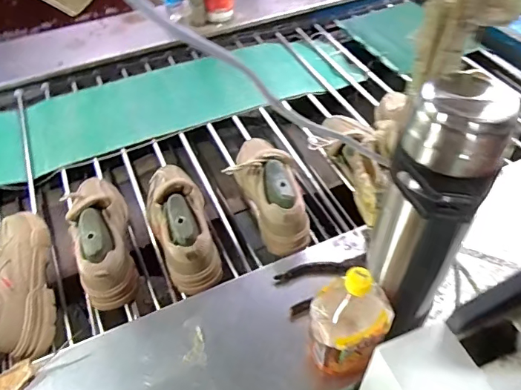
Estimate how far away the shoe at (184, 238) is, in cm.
82.3
